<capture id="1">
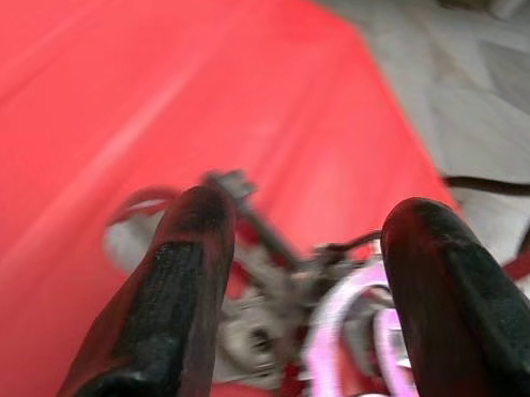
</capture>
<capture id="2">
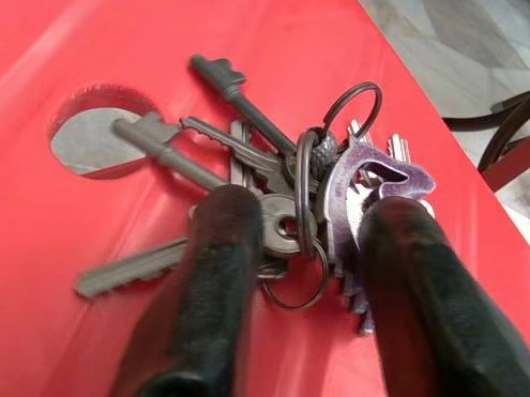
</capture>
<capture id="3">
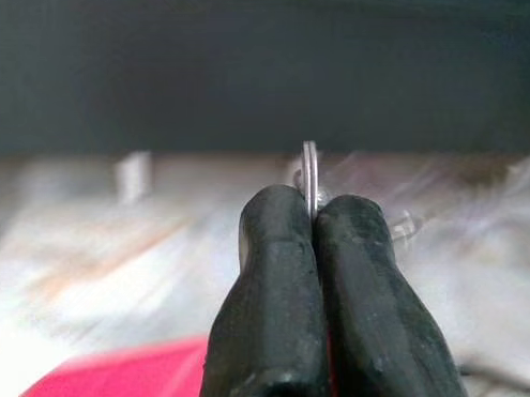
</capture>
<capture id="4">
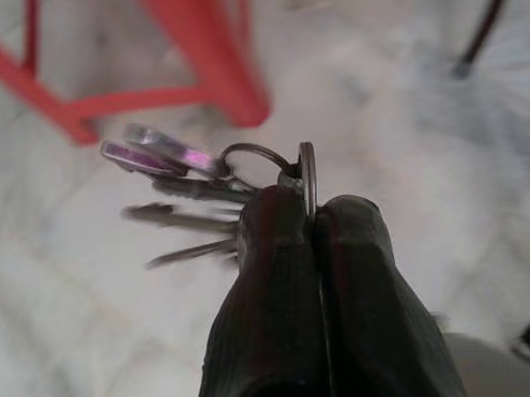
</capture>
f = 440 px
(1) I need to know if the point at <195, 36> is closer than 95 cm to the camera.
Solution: yes
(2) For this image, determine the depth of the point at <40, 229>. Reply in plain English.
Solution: Its depth is about 74.9 cm.
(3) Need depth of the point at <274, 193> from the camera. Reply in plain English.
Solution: Around 9.5 cm.
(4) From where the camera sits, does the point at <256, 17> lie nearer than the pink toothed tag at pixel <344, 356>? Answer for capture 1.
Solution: no
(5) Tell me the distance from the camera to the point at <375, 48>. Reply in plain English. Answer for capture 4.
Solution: Somewhere near 72.5 cm.
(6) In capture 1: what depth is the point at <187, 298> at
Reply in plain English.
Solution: The point at <187, 298> sits about 6.1 cm away.
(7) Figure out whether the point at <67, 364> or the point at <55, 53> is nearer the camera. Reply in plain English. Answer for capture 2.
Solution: That would be the point at <67, 364>.
